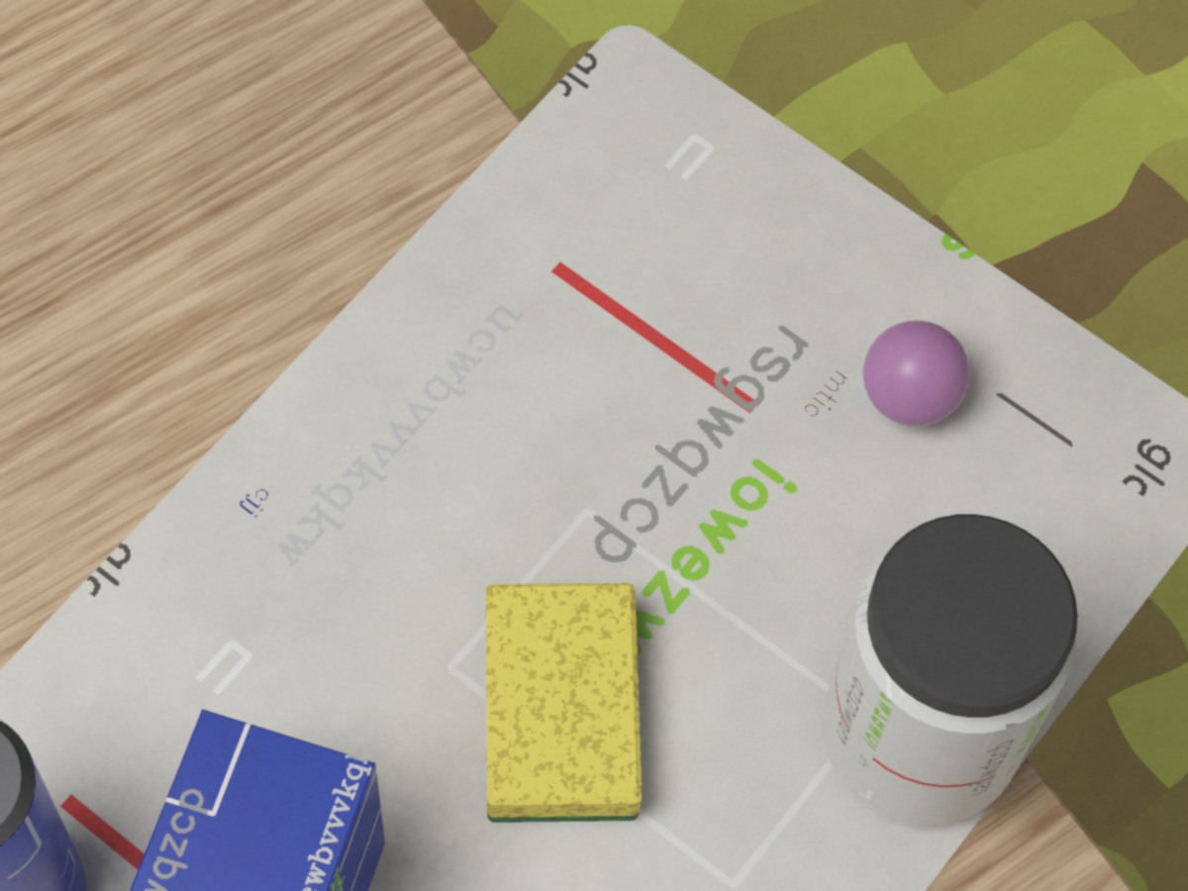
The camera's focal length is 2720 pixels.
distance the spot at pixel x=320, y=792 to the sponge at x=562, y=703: 0.126 m
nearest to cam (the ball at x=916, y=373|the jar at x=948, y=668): the jar
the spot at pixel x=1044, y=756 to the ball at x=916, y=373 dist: 0.747 m
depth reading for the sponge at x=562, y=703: 1.028 m
